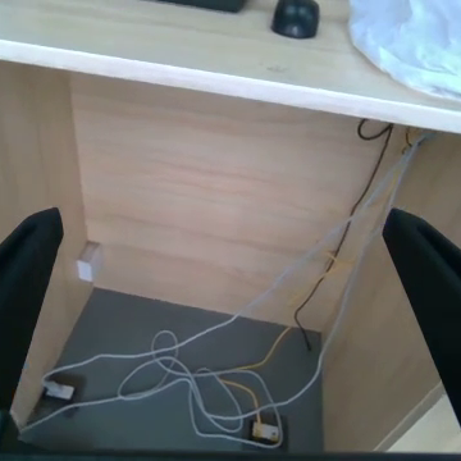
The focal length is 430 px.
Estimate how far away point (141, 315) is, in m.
1.282
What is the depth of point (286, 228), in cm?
104.9
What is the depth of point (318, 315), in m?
1.227
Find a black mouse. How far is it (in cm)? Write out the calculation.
Pixel: (302, 19)
Edge pixels: (273, 19), (319, 19)
Apparent span = 319 − 273 = 46 px
Real span ≈ 4.9 cm
Depth = focal length × real span ÷ apparent span = 430 × 4.9 ÷ 46 = 45.8 cm
